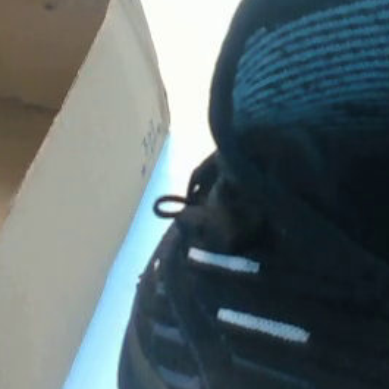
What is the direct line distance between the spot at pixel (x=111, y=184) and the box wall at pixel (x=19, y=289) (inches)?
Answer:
3.9in
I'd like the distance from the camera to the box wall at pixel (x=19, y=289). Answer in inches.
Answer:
15.5in
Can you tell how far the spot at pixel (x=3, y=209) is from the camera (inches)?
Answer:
21.2in
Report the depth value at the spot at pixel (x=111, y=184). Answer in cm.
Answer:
47.6cm
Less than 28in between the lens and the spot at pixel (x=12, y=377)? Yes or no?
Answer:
Yes
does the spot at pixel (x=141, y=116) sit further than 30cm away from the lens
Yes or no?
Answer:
Yes
